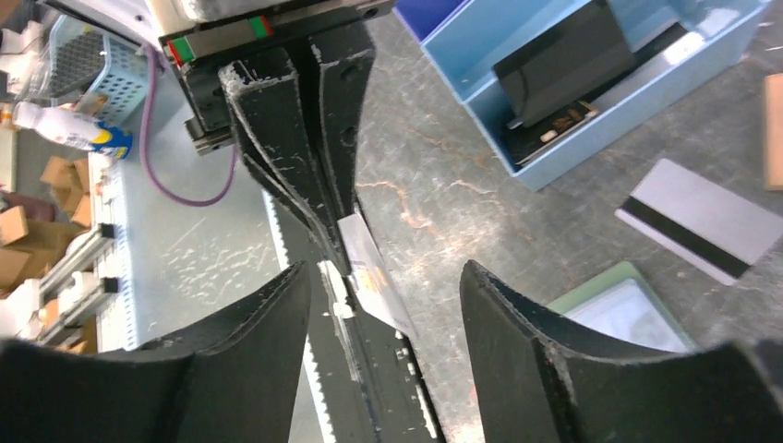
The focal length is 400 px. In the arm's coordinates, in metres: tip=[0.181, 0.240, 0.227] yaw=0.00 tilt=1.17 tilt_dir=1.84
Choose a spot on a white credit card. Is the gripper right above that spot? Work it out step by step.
White credit card: at (374, 277)
Where the gripper would land: (526, 290)
Gap right in the picture ~ -0.024 m
Gap up in the picture ~ -0.001 m
Picture right, in the arm's axes = (cos(yaw), sin(yaw)) = (cos(0.00), sin(0.00)) = (1.000, 0.000)
Picture up, in the arm's axes = (-sin(yaw), cos(yaw)) = (0.000, 1.000)
Move = gap right * picture right + gap up * picture up = -0.024 * (1.000, 0.000) + (-0.001) * (0.000, 1.000) = (-0.024, -0.001) m
Goal = tip + move = (0.181, 0.240) + (-0.024, -0.001) = (0.157, 0.239) m
Length of the move = sqrt((-0.024)**2 + (-0.001)**2) = 0.024 m
Lined up (within 0.02 m)? 0.024 >= 0.02, so no
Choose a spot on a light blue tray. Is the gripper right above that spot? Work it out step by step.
Light blue tray: at (637, 108)
Where the gripper would land: (526, 290)
Gap right in the picture ~ 0.094 m
Gap up in the picture ~ 0.119 m
Picture right, in the arm's axes = (cos(yaw), sin(yaw)) = (cos(0.00), sin(0.00)) = (1.000, 0.000)
Picture up, in the arm's axes = (-sin(yaw), cos(yaw)) = (0.000, 1.000)
Move = gap right * picture right + gap up * picture up = 0.094 * (1.000, 0.000) + 0.119 * (0.000, 1.000) = (0.094, 0.119) m
Goal = tip + move = (0.181, 0.240) + (0.094, 0.119) = (0.275, 0.359) m
Length of the move = sqrt(0.094**2 + 0.119**2) = 0.152 m
Lined up (within 0.02 m)? 0.152 >= 0.02, so no
